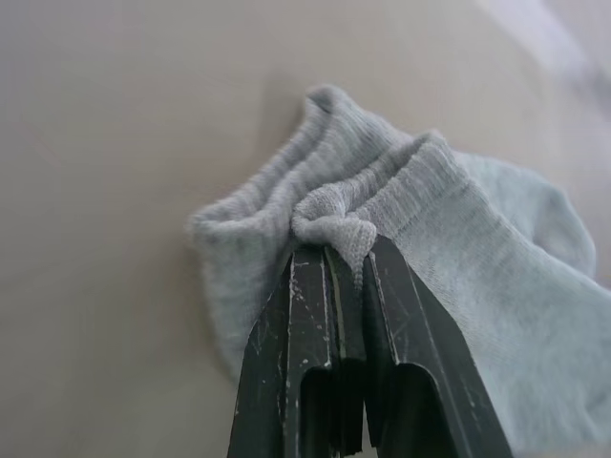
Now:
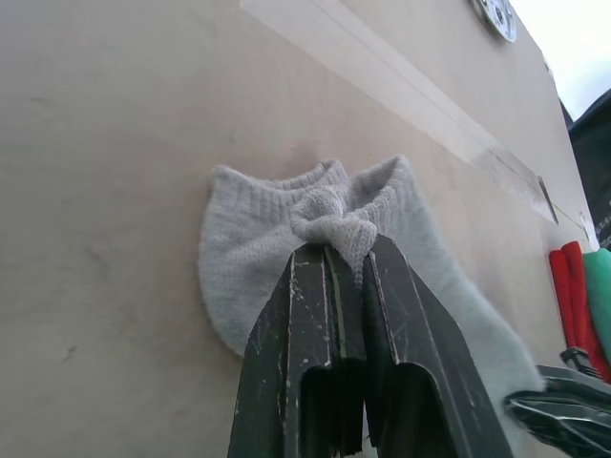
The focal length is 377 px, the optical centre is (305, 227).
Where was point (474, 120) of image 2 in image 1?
[580, 34]
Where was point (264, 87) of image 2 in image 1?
out of view
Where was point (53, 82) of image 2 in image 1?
out of view
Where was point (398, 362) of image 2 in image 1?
on the gripper
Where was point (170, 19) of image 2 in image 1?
out of view
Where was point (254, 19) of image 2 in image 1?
out of view
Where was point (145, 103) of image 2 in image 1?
out of view
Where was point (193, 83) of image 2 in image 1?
out of view
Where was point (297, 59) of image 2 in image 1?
out of view
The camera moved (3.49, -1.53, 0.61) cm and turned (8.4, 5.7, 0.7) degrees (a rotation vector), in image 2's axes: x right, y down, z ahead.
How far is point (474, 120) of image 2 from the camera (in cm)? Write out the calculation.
Same point in image 1: (580, 34)
Lens distortion: small
With the camera's turn undone = (580, 34) rotated by (-8.4, -5.7, -0.7) degrees = (511, 106)
Disparity in x = 511 - 474 = 37 px
Pixels from centre = 511 - 305 = 206 px
Depth = (focal length * move right - pixels from centre * move ahead) / disparity = (377 * 3.49 - 206 * 0.61) / 37 = (1315.73 - 125.66) / 37 = 1190.07 / 37 = 32.2 cm
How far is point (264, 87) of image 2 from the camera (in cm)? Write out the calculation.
Same point in image 1: out of view, so can't triangulate
Depth by eye: about 15.1 cm
